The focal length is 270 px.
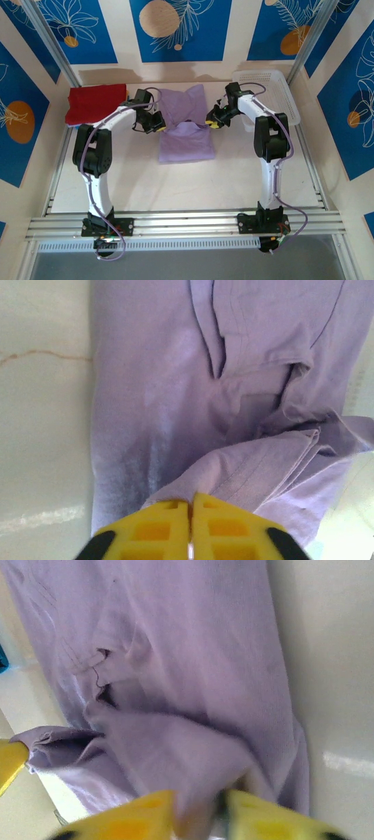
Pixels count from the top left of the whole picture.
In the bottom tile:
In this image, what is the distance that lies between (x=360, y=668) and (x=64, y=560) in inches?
7.21

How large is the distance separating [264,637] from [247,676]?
0.053 feet

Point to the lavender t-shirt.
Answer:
(183, 632)

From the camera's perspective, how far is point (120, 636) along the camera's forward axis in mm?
163

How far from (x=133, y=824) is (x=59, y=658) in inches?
7.78

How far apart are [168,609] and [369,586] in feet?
0.255

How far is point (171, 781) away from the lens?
120 mm

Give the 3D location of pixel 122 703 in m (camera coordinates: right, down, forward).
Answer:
(-0.046, 0.003, 0.194)

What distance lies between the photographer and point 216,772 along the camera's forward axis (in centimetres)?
10.4

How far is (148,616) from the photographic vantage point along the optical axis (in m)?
0.132

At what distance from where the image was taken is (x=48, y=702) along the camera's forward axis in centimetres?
35.0

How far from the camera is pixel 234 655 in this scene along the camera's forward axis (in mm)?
107

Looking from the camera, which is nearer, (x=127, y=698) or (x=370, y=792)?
(x=370, y=792)

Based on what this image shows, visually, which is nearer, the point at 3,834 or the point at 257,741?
the point at 257,741

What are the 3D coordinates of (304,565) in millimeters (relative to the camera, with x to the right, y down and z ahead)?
(39, -44, 88)

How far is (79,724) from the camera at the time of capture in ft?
0.854

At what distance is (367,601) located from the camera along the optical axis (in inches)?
3.16

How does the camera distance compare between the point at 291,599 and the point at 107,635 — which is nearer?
the point at 291,599
